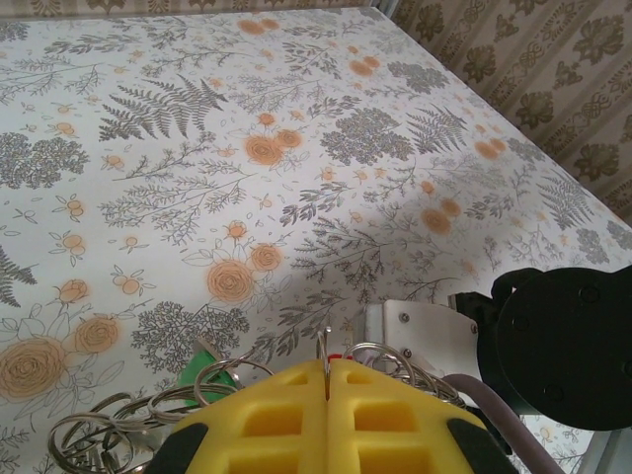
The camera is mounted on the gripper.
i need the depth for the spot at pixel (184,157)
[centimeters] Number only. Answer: 39.4
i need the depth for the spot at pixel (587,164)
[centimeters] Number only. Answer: 68.0
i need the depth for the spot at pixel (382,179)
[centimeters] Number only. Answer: 47.8
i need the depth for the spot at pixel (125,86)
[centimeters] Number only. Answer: 42.5
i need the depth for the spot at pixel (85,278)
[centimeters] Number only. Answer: 29.3
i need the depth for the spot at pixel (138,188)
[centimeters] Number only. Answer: 35.5
